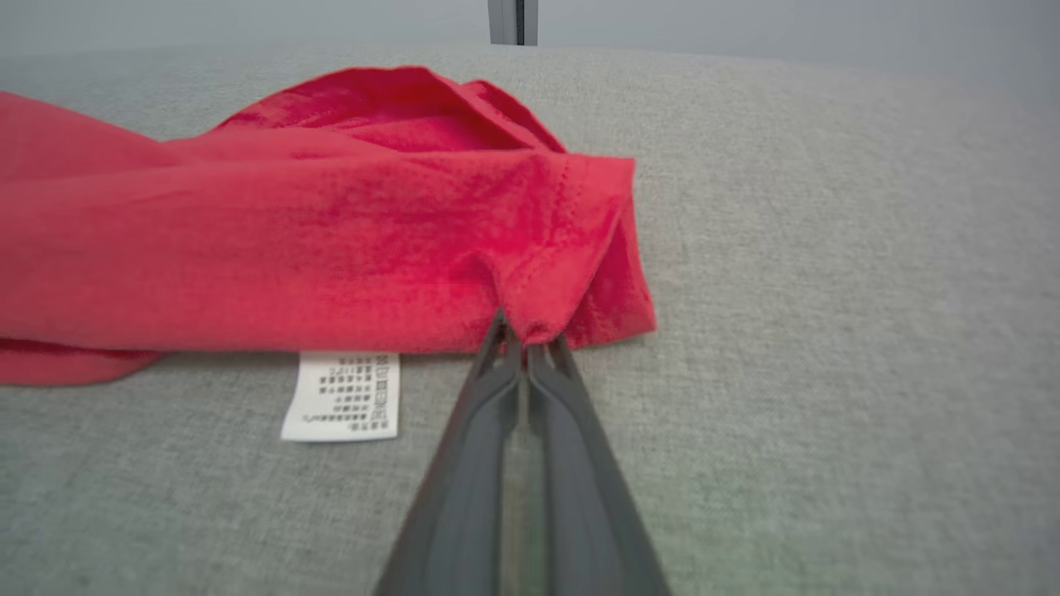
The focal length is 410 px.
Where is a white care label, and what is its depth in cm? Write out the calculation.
Location: (344, 396)
Edge pixels: (292, 397), (400, 397)
Apparent span = 400 - 292 = 108 px
True span ~ 2.7 cm
Depth = focal length * true span / apparent span = 410 * 2.7 / 108 = 10.2 cm
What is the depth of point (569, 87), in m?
0.221
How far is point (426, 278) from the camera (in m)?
0.106
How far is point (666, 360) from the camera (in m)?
0.109
